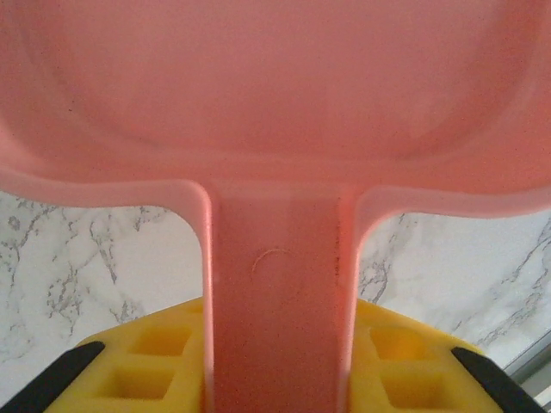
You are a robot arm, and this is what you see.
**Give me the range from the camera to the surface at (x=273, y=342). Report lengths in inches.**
2.4 inches

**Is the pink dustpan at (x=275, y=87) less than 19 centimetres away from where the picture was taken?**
yes

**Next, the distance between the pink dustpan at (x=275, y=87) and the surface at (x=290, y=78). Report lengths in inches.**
0.2 inches

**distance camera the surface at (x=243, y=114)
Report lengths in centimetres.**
9.2 centimetres

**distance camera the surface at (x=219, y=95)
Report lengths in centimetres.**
9.1 centimetres

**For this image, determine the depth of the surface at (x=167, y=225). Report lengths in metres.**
0.125 metres

